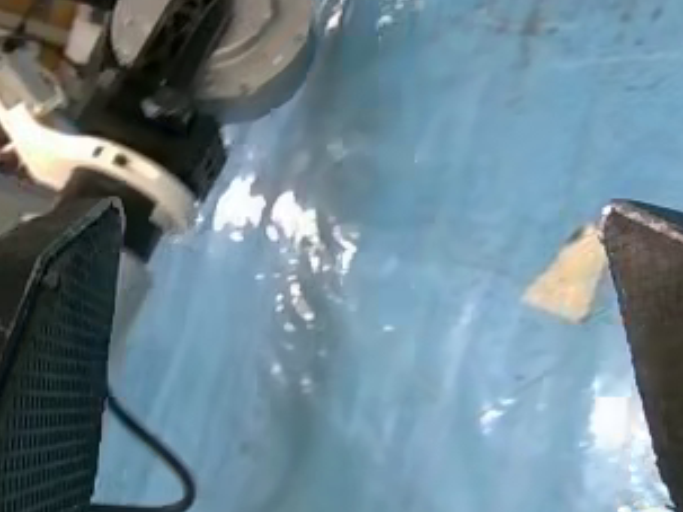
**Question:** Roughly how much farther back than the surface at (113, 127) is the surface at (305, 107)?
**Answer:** That's about 6.5 cm.

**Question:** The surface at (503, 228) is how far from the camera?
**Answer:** Around 26.9 cm.

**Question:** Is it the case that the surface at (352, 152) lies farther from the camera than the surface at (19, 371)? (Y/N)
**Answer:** Y

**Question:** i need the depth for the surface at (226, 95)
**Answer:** Estimated at 40.5 cm.

